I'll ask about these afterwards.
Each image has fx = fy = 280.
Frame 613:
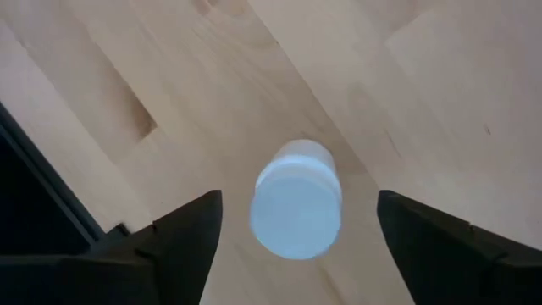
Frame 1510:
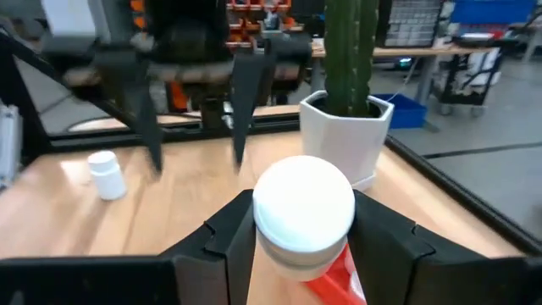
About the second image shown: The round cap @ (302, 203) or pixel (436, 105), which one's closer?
round cap @ (302, 203)
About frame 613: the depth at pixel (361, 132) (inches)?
6.5
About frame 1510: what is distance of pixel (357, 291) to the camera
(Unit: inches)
9.5
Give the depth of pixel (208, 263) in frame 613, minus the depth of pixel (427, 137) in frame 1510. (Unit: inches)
-97.6
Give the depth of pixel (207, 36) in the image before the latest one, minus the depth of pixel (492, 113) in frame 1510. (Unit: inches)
-116.9
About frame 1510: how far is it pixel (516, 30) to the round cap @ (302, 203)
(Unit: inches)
141.2
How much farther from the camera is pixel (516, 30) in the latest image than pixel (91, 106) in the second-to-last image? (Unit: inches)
93.9
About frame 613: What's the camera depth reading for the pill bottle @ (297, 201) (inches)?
4.2
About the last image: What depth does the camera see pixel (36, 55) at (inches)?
19.3
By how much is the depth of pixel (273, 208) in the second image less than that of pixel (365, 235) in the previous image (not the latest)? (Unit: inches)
3.5
